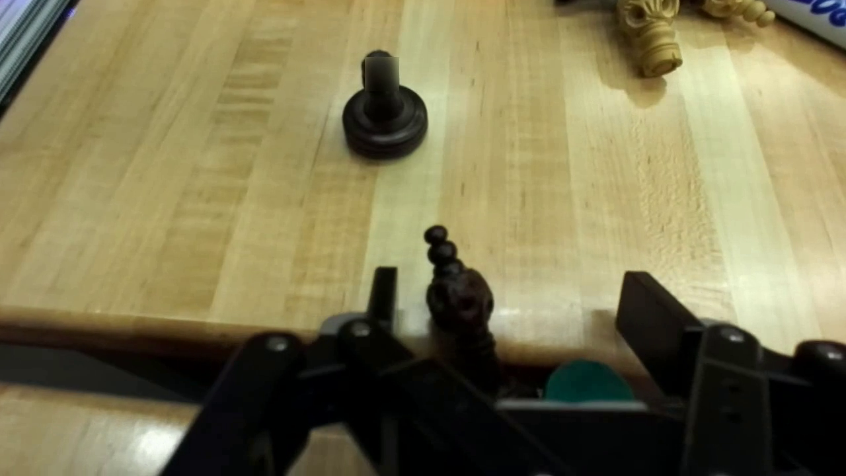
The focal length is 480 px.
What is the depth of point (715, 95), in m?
0.22
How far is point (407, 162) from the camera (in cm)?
20.5
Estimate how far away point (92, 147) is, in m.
0.21
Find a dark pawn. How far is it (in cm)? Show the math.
Location: (384, 126)
Endpoints: (352, 95), (428, 124)
Size in pixels = sqrt((428 - 352)^2 + (124 - 95)^2) = 81 px
Physical size ≈ 3.5 cm
Depth = focal length * physical size / size in pixels = 480 * 3.5 / 81 = 20.7 cm
